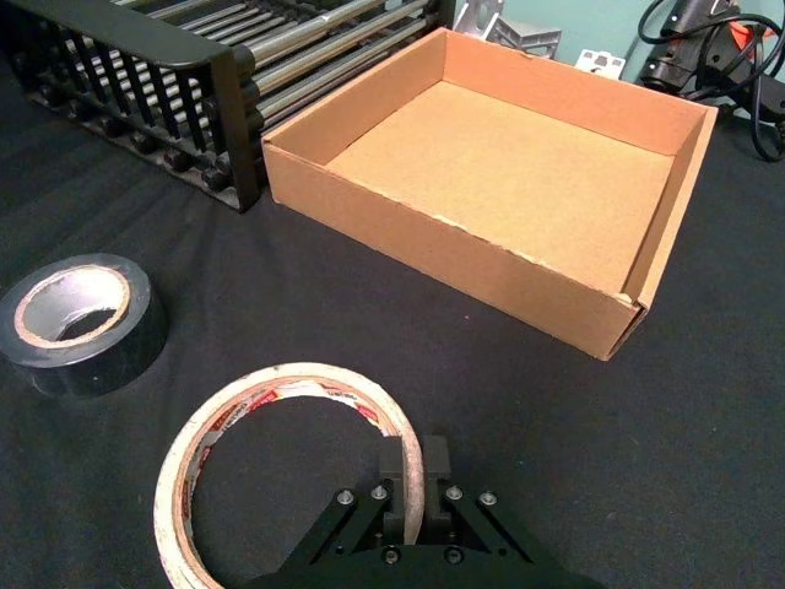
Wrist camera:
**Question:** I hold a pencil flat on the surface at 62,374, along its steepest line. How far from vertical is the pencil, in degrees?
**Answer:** 2

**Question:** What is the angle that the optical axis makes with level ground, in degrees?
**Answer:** 49

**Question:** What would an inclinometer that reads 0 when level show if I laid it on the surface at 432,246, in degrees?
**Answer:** 88

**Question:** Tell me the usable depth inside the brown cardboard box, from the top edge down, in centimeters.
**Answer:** 3.7

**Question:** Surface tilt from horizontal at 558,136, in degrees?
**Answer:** 0

